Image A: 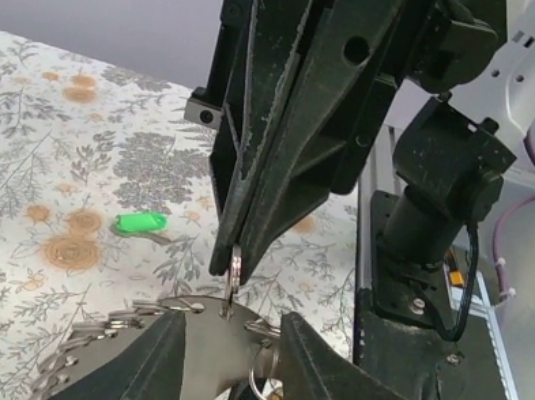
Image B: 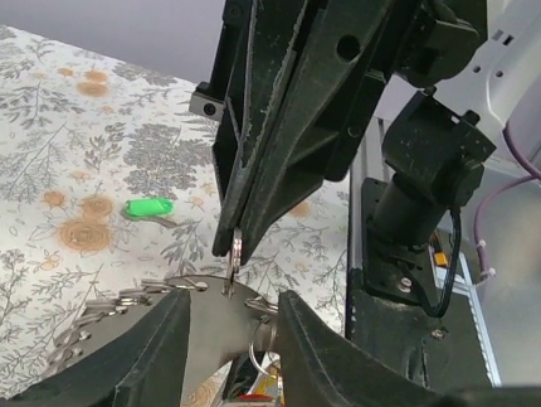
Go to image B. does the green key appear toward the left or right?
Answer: Left.
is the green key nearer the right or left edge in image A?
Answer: Left.
